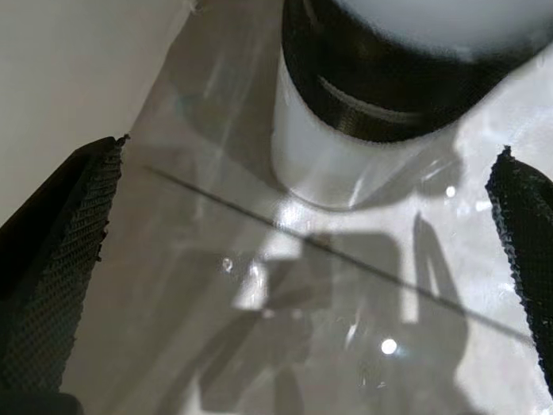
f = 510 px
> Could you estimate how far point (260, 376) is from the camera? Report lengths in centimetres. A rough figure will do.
26 cm
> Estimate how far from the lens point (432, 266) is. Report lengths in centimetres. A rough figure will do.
27 cm
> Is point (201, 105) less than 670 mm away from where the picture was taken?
yes
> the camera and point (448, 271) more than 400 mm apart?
no
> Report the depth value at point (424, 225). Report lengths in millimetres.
270 mm
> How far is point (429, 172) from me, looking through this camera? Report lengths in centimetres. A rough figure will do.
28 cm
